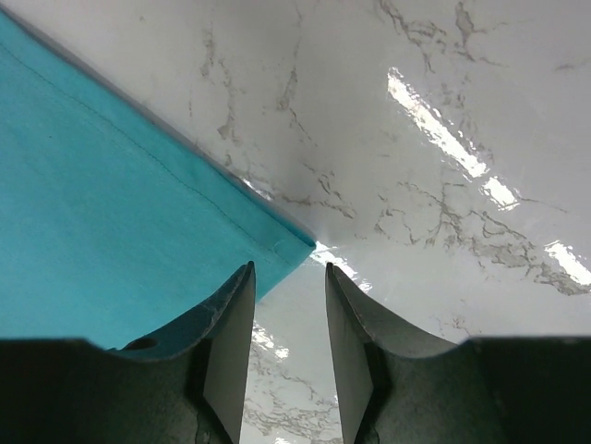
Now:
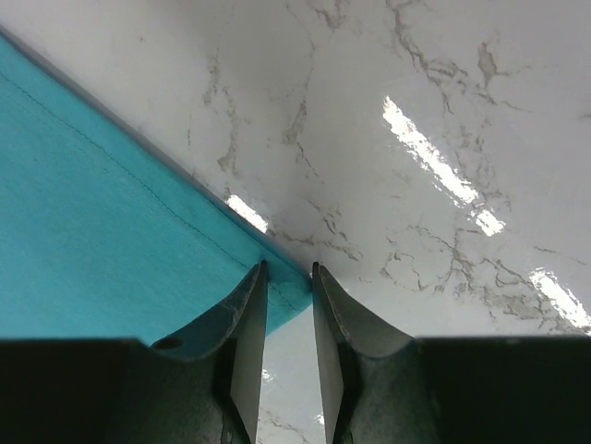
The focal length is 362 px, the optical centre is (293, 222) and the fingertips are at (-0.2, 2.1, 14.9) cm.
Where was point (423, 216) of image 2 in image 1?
[411, 173]
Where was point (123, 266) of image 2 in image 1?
[135, 233]
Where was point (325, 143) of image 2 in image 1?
[316, 108]
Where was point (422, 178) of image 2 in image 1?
[409, 136]
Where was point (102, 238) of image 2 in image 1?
[116, 207]
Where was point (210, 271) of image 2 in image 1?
[213, 233]
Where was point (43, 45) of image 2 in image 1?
[51, 28]
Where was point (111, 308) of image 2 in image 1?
[127, 273]
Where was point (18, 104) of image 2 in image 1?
[31, 84]
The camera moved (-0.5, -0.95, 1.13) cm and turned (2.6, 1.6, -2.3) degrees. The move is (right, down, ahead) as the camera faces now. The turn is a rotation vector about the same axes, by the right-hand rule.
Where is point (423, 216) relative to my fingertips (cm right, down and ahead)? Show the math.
In image 1: (411, 173)
Lens distortion: small
Corrected for the turn = (411, 173) rotated by (-2.6, -1.6, 2.3) degrees = (401, 194)
Parallax in x = 401 - 423 = -22 px
Pixels from centre = 401 - 293 = 108 px
Depth = (focal length * move right - pixels from centre * move ahead) / parallax = (362 * (-0.5) - 108 * 1.13) / (-22) = (-181 - 122.04) / (-22) = -303.04 / (-22) = 13.8 cm
Right of the camera = (x - centre x) * depth / focal length = (423 - 293) * 13.8 / 362 = 5.0 cm
Down from the camera = (y - centre y) * depth / focal length = (216 - 222) * 13.8 / 362 = -0.2 cm
Offset = (right, down, depth) - fingertips = (5.0, -0.2, 13.8) - (-0.2, 2.1, 14.9) = (5.2, -2.3, -1.1) cm
Would the fingertips close on that exact spot? no
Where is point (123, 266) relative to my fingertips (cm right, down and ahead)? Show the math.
In image 1: (135, 233)
Lens distortion: small
Corrected for the turn = (135, 233) rotated by (-2.6, -1.6, 2.3) degrees = (122, 243)
Parallax in y = 243 - 266 = -23 px
Pixels from centre = 243 - 222 = 21 px
Depth = (focal length * move down - pixels from centre * move ahead) / parallax = (362 * (-0.95) - 21 * 1.13) / (-23) = (-343.9 - 23.73) / (-23) = -367.63 / (-23) = 16.0 cm
Right of the camera = (x - centre x) * depth / focal length = (123 - 293) * 16.0 / 362 = -7.5 cm
Down from the camera = (y - centre y) * depth / focal length = (266 - 222) * 16.0 / 362 = 1.9 cm
Offset = (right, down, depth) - fingertips = (-7.5, 1.9, 16.0) - (-0.2, 2.1, 14.9) = (-7.3, -0.2, 1.1) cm
Would the fingertips close on that exact spot? no
